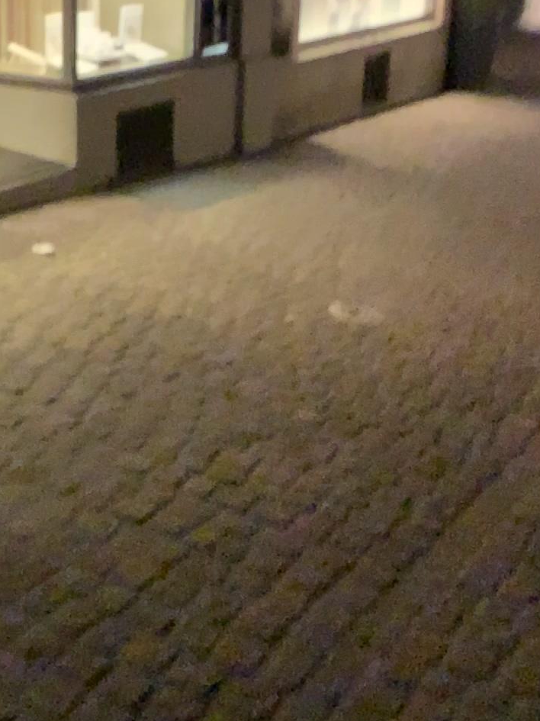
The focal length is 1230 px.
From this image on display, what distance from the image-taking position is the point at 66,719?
7.44ft

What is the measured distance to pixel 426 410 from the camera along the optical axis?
3.91 m

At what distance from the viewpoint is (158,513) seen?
3037mm

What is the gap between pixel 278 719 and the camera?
235 centimetres

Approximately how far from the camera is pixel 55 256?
4.91 m

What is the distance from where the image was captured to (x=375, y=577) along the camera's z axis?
289 cm

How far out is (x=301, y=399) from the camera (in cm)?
386

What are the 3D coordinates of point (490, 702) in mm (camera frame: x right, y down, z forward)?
(412, 640, 2450)

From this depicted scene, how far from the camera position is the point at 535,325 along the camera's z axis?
15.9ft

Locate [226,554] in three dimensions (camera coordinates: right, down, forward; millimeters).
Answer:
(-102, 444, 2909)

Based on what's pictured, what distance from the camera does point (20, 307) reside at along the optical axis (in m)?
4.31
